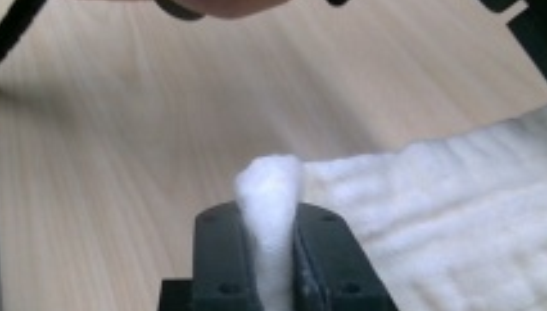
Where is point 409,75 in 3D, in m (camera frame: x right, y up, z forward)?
(0.058, 0.034, 0.254)

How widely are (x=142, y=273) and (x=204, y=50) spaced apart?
127mm

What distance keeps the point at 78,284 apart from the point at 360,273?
0.14m

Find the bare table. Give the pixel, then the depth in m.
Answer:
(121, 111), 0.254 m

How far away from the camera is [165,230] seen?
0.21m

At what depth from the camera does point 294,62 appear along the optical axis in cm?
26.6

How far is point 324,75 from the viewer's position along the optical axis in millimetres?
259

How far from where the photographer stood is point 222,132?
0.24m

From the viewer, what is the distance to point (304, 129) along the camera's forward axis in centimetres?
23.7

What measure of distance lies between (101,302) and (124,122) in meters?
0.09

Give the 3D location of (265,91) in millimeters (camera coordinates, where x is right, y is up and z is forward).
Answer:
(-4, 28, 255)

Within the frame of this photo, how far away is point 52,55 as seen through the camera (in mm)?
288

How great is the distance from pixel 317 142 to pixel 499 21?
0.11 metres

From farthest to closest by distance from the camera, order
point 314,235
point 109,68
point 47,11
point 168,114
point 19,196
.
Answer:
point 47,11 → point 109,68 → point 168,114 → point 19,196 → point 314,235

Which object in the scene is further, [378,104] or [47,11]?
[47,11]

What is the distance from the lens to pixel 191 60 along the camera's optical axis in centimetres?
27.5

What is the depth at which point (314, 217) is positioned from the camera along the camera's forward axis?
3.97 inches

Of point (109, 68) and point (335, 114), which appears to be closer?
point (335, 114)
